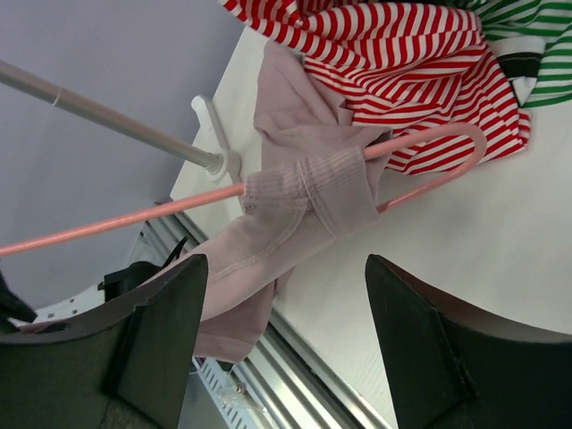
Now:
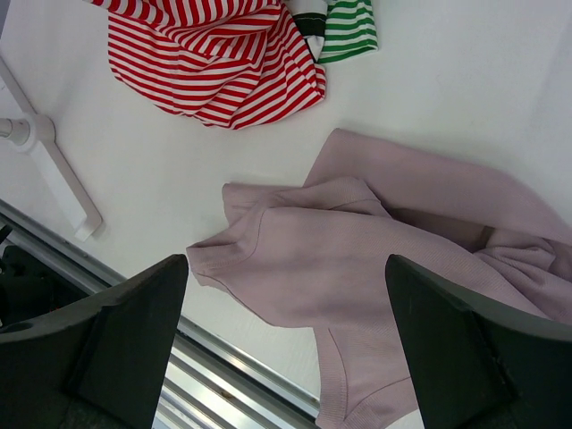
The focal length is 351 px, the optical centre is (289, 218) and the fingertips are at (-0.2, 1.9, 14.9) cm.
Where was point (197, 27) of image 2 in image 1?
[389, 71]
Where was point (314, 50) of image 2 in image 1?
[520, 93]
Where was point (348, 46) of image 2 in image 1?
[567, 87]
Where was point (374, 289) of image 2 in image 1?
out of view
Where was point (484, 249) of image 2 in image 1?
out of view
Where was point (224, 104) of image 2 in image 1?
[403, 147]
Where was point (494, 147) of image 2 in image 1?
out of view
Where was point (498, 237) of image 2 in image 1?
out of view
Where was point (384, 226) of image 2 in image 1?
out of view
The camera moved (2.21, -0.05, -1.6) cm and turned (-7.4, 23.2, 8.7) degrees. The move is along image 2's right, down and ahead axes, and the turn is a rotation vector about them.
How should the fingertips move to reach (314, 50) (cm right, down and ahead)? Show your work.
In image 1: (520, 93)
Lens distortion: small, but the shift is too small to rely on once the turn is undone
Depth by eye ≈ 33.0 cm
Right of the camera = (x − centre x) × depth ÷ focal length = (314 − 289) × 33.0 ÷ 351 = 2.4 cm
Down from the camera = (y − centre y) × depth ÷ focal length = (50 − 218) × 33.0 ÷ 351 = -15.8 cm
Offset = (right, down, depth) − fingertips = (2.4, -15.8, 33.0) − (-0.2, 1.9, 14.9) = (2.6, -17.7, 18.1) cm
Between the fingers? no
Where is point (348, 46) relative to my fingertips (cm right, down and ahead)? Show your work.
In image 1: (567, 87)
Lens distortion: too large to triangulate
Depth by eye ≈ 32.4 cm
Right of the camera ≈ 5.5 cm
Down from the camera ≈ -16.1 cm
Offset = (right, down, depth) − fingertips = (5.5, -16.1, 32.4) − (-0.2, 1.9, 14.9) = (5.7, -18.0, 17.5) cm
Between the fingers? no
